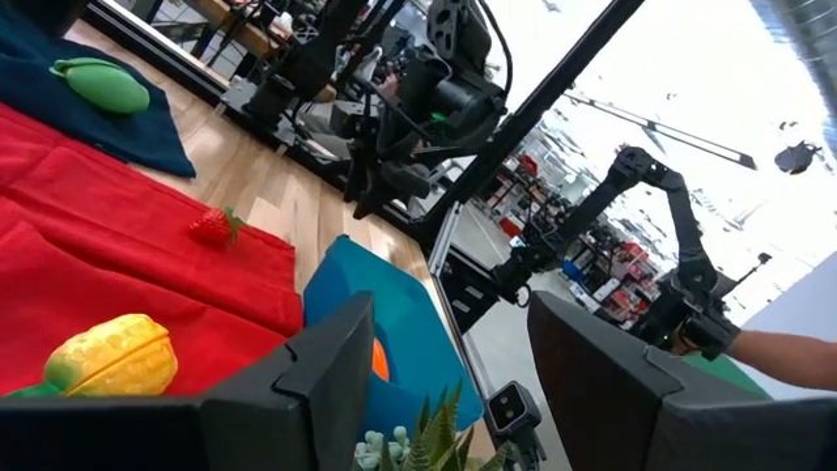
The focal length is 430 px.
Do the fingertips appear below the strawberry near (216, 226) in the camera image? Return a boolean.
True.
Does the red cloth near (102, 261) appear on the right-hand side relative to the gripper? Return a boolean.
False
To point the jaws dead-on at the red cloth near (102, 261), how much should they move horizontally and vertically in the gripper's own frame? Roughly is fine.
To center the red cloth near (102, 261) on the tool axis, the gripper moves 0.23 m left and 0.06 m down.
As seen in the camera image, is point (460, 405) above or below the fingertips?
In the camera image, point (460, 405) is below the fingertips.
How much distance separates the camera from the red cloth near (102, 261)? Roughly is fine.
Looking through the camera, the red cloth near (102, 261) is about 0.28 m away.
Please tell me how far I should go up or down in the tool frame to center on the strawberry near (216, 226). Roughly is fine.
In the gripper's own frame, the vertical correction needed to align with the strawberry near (216, 226) is 0.07 m down.
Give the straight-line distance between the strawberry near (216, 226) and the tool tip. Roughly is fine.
Right now, the strawberry near (216, 226) is 0.34 m from the gripper tips.
